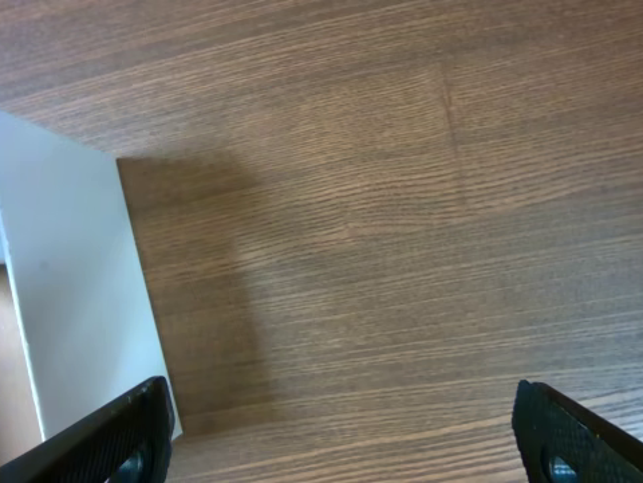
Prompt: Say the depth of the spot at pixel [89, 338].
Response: Roughly 0.222 m from the viewpoint.

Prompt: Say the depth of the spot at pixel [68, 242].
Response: Roughly 0.230 m from the viewpoint.

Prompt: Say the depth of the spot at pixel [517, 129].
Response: Roughly 0.261 m from the viewpoint.

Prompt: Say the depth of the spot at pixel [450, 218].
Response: Roughly 0.263 m from the viewpoint.

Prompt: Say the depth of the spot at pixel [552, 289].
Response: Roughly 0.251 m from the viewpoint.

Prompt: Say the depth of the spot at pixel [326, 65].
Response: Roughly 0.283 m from the viewpoint.

